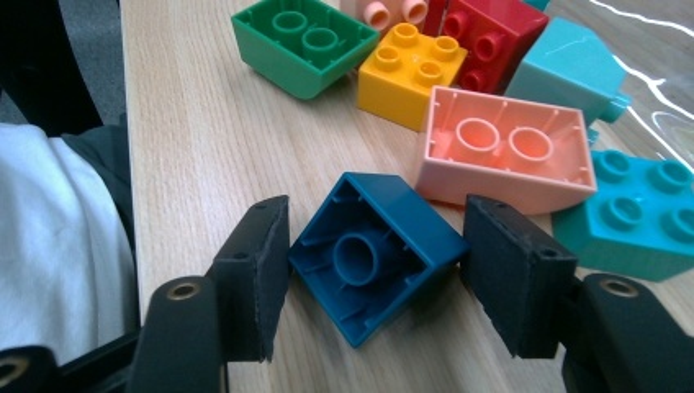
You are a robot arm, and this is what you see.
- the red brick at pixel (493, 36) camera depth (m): 0.12
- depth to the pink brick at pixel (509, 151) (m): 0.10
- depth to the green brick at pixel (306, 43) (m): 0.13
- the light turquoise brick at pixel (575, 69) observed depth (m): 0.11
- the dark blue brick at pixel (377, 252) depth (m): 0.07
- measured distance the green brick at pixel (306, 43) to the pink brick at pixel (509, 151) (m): 0.08
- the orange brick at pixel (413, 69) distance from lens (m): 0.13
